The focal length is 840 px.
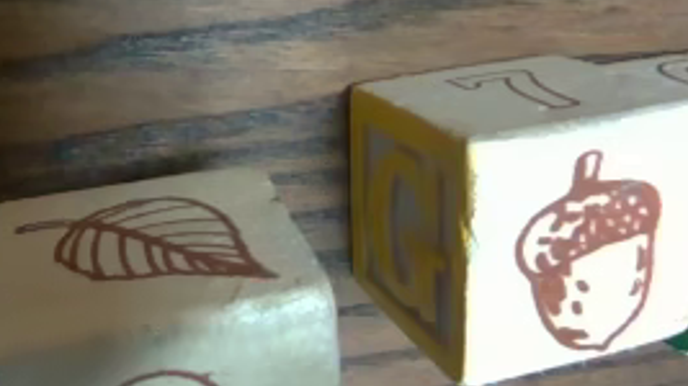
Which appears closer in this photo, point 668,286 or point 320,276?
point 320,276

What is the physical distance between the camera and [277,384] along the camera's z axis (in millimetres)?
76

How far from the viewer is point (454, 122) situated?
3.72 inches

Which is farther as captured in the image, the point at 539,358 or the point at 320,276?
the point at 539,358

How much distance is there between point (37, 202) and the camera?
0.303 ft

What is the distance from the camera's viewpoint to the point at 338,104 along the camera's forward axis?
4.48 inches

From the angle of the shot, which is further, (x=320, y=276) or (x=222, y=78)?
(x=222, y=78)

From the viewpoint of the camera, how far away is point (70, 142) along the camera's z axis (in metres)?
0.10

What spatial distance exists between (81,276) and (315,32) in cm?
4.8

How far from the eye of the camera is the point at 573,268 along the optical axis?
3.87 inches

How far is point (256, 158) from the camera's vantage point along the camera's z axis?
0.11 metres

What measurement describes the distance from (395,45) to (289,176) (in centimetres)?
2.2

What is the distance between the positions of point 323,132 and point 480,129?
0.03 metres

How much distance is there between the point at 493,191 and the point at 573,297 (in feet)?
0.06

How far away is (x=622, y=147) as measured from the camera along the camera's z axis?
96 millimetres

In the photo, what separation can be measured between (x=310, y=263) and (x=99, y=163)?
0.123ft

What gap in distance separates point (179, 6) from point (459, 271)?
0.04 m

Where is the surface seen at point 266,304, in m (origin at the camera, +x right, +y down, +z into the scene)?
(-0.007, 0.010, 0.074)

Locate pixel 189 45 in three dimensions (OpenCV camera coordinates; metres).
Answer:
(-0.019, -0.019, 0.103)

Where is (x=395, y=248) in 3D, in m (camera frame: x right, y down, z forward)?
(0.006, 0.007, 0.108)

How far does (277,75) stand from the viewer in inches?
4.28
